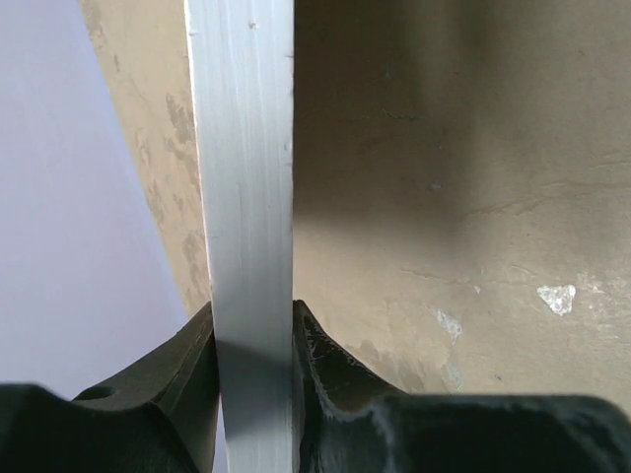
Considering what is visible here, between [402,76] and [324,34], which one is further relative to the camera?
[324,34]

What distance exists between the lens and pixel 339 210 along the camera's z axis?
0.31m

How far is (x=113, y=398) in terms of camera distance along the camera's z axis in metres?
0.07

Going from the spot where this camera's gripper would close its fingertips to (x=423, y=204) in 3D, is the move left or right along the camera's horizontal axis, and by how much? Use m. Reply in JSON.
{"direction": "right", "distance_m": 0.084}

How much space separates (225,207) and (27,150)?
2.001 feet

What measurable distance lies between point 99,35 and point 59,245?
0.30 metres

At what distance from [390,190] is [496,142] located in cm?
7.3

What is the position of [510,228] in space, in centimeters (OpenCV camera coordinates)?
(9.9, -0.4, 22.5)

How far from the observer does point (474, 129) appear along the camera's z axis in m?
0.22

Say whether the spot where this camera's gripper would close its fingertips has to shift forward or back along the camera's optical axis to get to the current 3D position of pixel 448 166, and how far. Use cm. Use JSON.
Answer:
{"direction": "forward", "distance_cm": 9.3}

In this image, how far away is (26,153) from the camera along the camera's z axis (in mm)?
555

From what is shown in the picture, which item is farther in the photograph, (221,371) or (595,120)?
(595,120)

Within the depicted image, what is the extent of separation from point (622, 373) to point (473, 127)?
13.6 cm

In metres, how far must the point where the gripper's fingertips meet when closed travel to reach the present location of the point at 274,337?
0.04

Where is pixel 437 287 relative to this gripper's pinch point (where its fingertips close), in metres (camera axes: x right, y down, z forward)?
(0.095, 0.005, 0.122)

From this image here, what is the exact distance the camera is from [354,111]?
277 mm

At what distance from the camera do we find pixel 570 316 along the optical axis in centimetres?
21.5

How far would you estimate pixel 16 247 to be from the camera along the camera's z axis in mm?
531

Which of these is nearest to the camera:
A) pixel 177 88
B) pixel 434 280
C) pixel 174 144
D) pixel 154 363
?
pixel 154 363

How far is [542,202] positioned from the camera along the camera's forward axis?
21.0cm

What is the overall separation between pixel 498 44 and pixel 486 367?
0.18 m

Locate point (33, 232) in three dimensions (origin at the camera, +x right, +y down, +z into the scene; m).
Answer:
(-0.386, -0.006, 0.545)

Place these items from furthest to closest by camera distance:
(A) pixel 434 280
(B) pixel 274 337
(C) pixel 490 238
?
(A) pixel 434 280 > (C) pixel 490 238 > (B) pixel 274 337

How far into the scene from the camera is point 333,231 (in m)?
0.32

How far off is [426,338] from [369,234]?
0.08 metres

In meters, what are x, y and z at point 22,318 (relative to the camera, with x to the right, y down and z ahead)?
(-0.386, 0.108, 0.522)

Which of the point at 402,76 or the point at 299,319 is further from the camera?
the point at 402,76
